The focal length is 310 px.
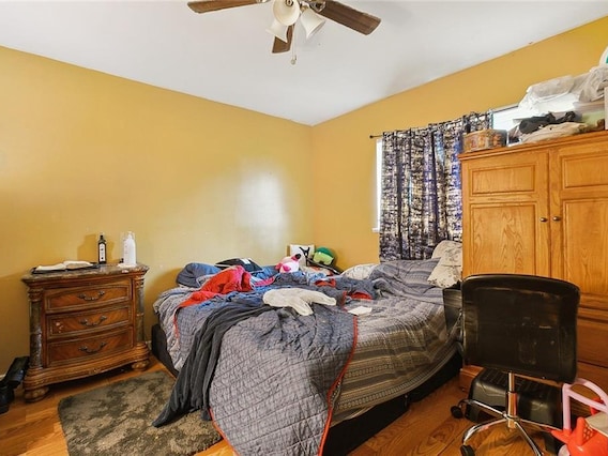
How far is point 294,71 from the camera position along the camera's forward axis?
2856 mm

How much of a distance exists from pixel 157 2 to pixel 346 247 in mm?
3089

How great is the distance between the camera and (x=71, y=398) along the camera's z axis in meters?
2.13

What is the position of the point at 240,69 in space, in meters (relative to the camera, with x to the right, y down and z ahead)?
(-0.58, -1.45, 2.78)

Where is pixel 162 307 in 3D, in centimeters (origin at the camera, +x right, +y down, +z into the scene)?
(-121, 68, 261)

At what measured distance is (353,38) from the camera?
2.35m

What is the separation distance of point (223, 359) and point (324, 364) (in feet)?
2.10

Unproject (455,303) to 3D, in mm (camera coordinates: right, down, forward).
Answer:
(1012, 505, 2067)

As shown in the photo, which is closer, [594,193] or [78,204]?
[594,193]

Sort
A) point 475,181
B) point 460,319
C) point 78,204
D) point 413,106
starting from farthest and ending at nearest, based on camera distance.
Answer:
point 413,106 → point 78,204 → point 475,181 → point 460,319

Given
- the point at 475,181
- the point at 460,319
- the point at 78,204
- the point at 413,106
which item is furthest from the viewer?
the point at 413,106

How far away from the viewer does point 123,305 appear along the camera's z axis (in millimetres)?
2468

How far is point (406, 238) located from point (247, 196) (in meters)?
1.91

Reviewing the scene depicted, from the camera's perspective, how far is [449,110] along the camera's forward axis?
3.01m

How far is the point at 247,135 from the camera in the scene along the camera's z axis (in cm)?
377

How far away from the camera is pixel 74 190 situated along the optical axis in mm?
2644

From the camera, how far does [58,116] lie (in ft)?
8.43

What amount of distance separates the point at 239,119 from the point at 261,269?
1.81 metres

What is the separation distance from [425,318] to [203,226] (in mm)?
2437

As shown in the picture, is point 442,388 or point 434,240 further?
point 434,240

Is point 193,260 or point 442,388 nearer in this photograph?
point 442,388

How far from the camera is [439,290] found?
2.49 m

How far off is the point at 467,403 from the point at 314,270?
2176mm
